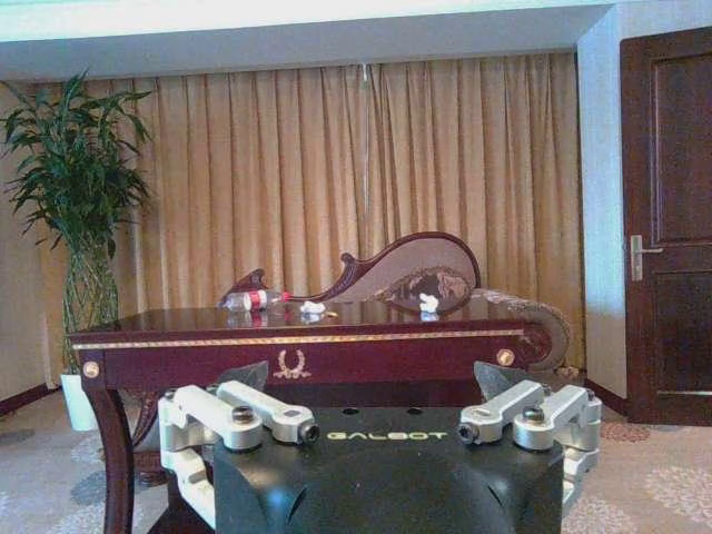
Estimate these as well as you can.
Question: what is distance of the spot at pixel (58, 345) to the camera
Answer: 129.4 inches

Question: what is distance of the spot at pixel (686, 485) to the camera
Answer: 67.6 inches

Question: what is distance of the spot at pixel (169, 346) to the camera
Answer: 44.6 inches

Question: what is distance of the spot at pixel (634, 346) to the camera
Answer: 90.6 inches

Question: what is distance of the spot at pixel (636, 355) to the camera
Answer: 90.5 inches

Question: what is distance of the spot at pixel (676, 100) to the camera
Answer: 86.7 inches

